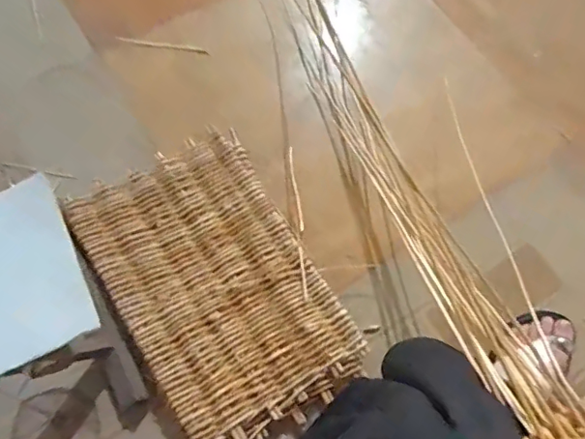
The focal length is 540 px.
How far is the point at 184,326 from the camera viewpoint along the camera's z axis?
74.6 cm

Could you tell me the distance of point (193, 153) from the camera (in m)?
0.838

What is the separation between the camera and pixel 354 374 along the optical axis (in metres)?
0.717

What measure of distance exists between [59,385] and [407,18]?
2.777 ft

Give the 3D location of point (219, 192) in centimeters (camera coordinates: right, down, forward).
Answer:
(-10.8, -3.9, 82.3)

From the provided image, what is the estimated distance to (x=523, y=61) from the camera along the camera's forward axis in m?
1.110

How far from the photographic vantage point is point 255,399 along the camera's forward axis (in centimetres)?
70.2

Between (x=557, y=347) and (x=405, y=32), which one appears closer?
(x=557, y=347)

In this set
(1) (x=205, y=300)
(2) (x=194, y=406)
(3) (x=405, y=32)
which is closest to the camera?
(2) (x=194, y=406)

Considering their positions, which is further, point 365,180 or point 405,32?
point 405,32

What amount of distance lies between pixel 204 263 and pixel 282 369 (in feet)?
0.624

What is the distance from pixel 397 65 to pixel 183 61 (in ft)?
1.341

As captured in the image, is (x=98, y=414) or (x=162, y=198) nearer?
(x=98, y=414)

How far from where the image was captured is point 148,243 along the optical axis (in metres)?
0.793

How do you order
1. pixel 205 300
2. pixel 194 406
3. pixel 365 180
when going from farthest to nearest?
1. pixel 365 180
2. pixel 205 300
3. pixel 194 406

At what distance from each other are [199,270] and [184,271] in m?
0.022

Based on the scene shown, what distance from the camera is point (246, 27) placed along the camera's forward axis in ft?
3.311

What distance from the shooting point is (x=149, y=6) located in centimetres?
109.6

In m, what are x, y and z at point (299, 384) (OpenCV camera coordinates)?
(0.010, 0.218, 0.712)

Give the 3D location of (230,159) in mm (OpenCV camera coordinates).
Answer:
(-94, -92, 840)

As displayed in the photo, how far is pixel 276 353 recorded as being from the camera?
0.730m

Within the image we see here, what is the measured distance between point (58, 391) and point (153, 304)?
16.0 cm

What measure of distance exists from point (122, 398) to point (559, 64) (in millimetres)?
1037
